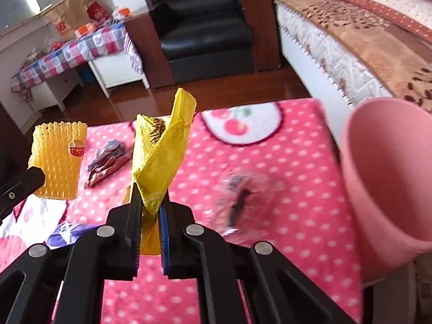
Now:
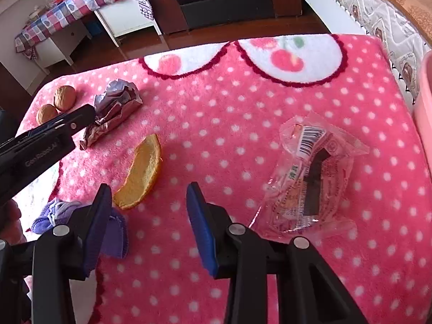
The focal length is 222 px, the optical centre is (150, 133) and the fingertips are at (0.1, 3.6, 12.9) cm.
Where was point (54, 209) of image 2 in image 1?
[65, 228]
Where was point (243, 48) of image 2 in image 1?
[205, 119]
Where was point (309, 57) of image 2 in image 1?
[253, 123]
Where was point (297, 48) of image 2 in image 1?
[245, 117]
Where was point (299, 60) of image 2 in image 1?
[245, 126]
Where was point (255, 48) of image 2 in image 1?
[213, 118]
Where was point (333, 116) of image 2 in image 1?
[263, 166]
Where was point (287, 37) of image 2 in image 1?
[239, 108]
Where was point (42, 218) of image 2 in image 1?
[55, 234]
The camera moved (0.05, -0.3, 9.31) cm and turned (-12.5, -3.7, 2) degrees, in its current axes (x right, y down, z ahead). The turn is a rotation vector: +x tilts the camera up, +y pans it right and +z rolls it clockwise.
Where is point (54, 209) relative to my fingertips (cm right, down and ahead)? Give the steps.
Same point in image 1: (65, 228)
Lens distortion: large, but it mostly cancels out here
Without the rotation = (65, 228) rotated by (12.5, 3.7, -2) degrees = (88, 176)
Parallax in x = 88 - 54 = 34 px
Pixels from centre = 88 - 150 = -62 px
Depth = (focal length · move right - pixels from centre · move ahead) / parallax = (222 · 0.05 - (-62) · 9.31) / 34 = (11.1 - (-577.22)) / 34 = 588.32 / 34 = 17.3 cm
Right of the camera ≈ -8.5 cm
Down from the camera ≈ 6.6 cm
Offset = (right, down, depth) - fingertips = (-8.5, 6.6, 17.3) - (0.1, 3.6, 12.9) = (-8.6, 3.0, 4.4) cm
Between the fingers? no
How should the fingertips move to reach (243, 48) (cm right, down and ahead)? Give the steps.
Same point in image 1: (205, 119)
Lens distortion: too large to triangulate
Estimated depth ≈ 20.8 cm
Right of the camera ≈ 9.9 cm
Down from the camera ≈ -8.9 cm
Offset = (right, down, depth) - fingertips = (9.9, -8.9, 20.8) - (0.1, 3.6, 12.9) = (9.8, -12.5, 7.9) cm
Between the fingers? no
